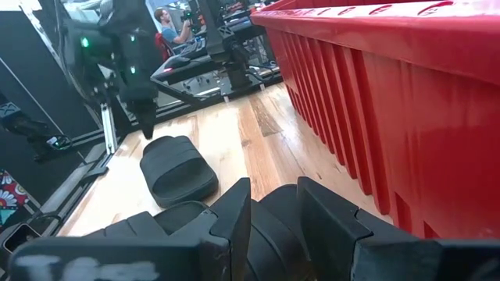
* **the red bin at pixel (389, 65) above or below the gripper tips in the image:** Above.
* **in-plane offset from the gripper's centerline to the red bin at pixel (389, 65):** Right: 6 centimeters; up: 5 centimeters.
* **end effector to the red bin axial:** 5 centimeters.
